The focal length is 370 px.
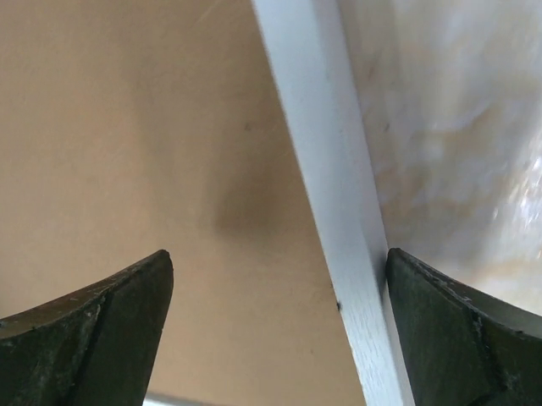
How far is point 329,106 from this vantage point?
126 mm

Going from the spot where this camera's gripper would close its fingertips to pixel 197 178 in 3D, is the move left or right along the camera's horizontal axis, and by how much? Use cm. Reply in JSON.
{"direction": "left", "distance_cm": 3.8}

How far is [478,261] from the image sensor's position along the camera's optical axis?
14.1cm

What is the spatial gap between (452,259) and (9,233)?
11.38 inches

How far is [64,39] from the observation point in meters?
0.172

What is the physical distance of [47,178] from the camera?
8.83 inches

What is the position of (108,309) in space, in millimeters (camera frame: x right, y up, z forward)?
(-41, -27, 95)

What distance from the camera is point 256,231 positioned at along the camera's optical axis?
177 millimetres

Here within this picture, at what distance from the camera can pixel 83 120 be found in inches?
7.49

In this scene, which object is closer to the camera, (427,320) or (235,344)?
(427,320)

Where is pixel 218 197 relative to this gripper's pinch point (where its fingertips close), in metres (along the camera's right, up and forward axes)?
(-0.028, 0.024, 0.029)

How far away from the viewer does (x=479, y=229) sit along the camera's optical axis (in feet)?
0.442

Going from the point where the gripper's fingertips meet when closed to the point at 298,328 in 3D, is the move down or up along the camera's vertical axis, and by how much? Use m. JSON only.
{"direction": "down", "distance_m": 0.046}

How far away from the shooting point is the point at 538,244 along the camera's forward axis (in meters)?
0.128

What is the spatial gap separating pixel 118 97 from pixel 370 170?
0.395 ft

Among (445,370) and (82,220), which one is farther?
(82,220)

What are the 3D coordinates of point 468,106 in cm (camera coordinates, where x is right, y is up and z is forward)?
(6.6, 3.2, 11.8)

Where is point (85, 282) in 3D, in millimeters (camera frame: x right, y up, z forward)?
(-129, -56, 259)

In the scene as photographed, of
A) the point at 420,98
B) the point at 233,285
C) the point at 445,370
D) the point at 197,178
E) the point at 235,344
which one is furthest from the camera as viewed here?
the point at 235,344

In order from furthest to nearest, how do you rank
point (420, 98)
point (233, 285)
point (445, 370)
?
point (233, 285) → point (420, 98) → point (445, 370)

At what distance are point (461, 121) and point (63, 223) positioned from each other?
23.3cm

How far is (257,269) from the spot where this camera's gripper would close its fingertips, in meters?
0.043

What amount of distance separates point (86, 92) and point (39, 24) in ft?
0.116

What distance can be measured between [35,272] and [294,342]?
0.672ft

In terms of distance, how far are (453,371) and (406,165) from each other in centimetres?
7.4

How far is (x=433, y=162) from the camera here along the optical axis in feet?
0.432

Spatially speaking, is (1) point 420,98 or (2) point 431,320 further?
(1) point 420,98
